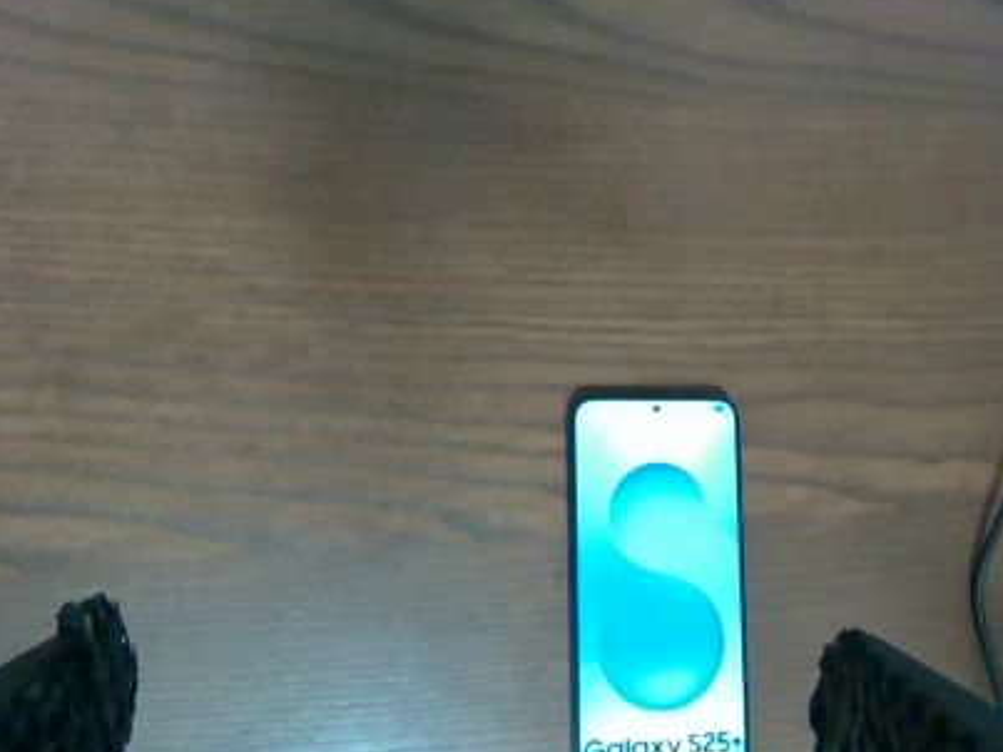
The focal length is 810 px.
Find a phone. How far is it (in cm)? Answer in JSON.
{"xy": [653, 434], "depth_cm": 34.3}
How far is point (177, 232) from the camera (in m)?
0.325
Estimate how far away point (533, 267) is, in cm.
34.9
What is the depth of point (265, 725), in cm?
31.3
